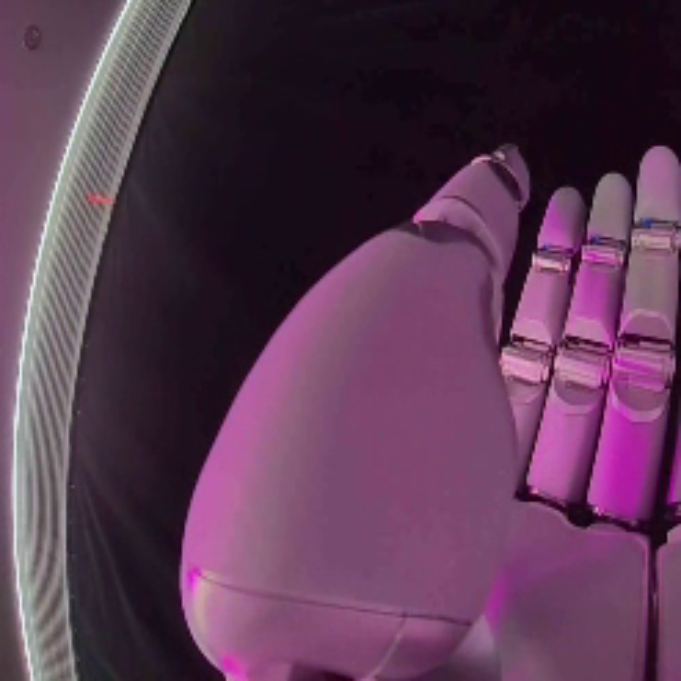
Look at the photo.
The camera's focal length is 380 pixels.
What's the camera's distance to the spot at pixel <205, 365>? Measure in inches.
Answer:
Along the camera's viewing axis, the spot at pixel <205, 365> is 31.0 in out.
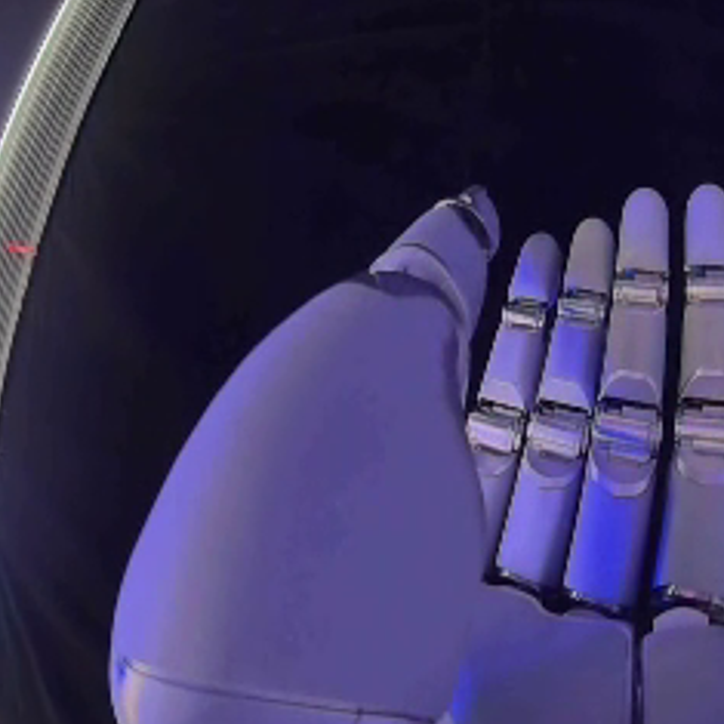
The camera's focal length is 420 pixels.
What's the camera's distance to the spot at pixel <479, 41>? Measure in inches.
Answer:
Along the camera's viewing axis, the spot at pixel <479, 41> is 24.0 in out.
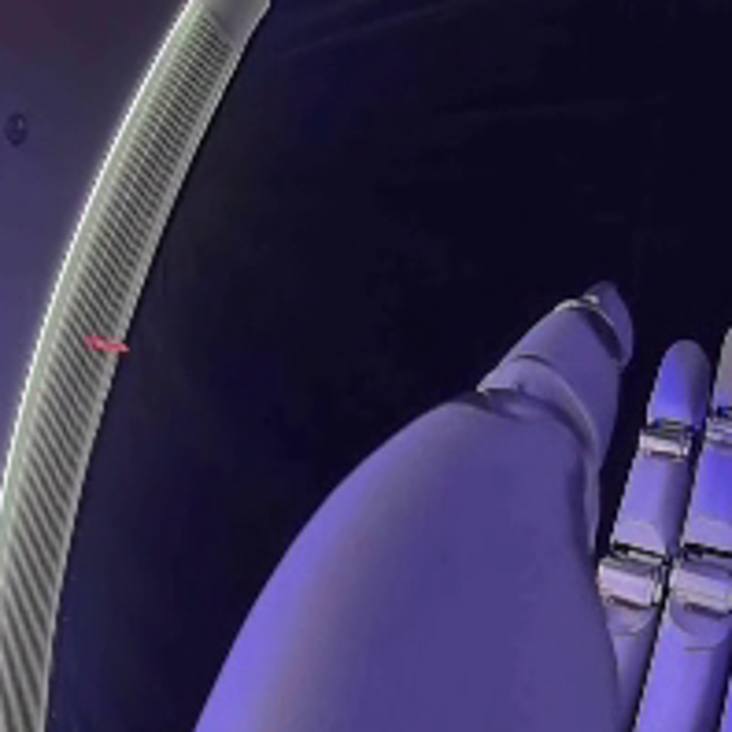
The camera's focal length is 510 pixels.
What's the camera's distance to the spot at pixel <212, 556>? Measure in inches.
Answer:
Along the camera's viewing axis, the spot at pixel <212, 556> is 33.2 in out.
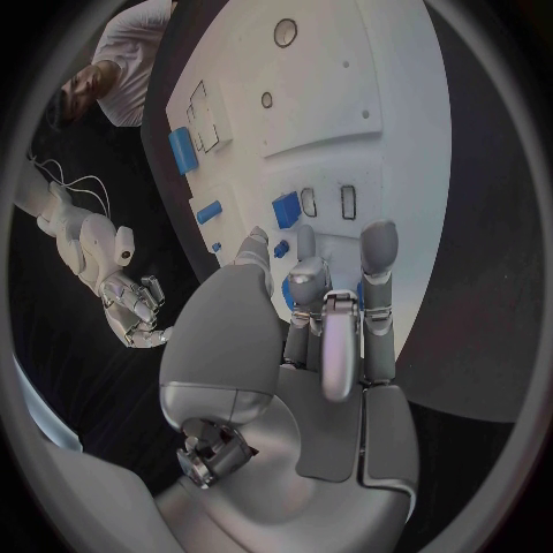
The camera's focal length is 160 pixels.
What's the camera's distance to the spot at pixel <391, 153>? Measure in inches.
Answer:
Along the camera's viewing axis, the spot at pixel <391, 153> is 3.1 in out.
